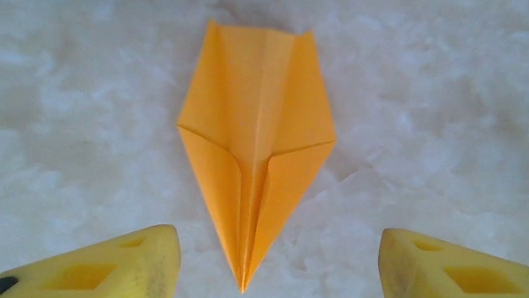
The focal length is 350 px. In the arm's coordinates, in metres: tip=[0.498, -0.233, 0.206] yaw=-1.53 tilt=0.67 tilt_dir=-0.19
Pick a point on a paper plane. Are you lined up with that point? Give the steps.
Paper plane: pixel (256, 136)
Spot straight below the gripper: (239, 206)
Gap right in the image ≈ 0.010 m
Gap up in the image ≈ 0.049 m
Image right, in the arm's axes = (cos(yaw), sin(yaw)) = (cos(-1.53), sin(-1.53)) = (0.041, -0.999)
Image up, in the arm's axes = (-sin(yaw), cos(yaw)) = (0.999, 0.041)
Move = gap right × image right + gap up × image up = 0.010 × (0.041, -0.999) + 0.049 × (0.999, 0.041) = (0.049, -0.008) m
Goal = tip + move = (0.498, -0.233) + (0.049, -0.008) = (0.547, -0.241) m
Length of the move = √(0.049² + (-0.008)²) = 0.050 m
Lined up (within 0.02 m)? 0.050 ≥ 0.02, so no
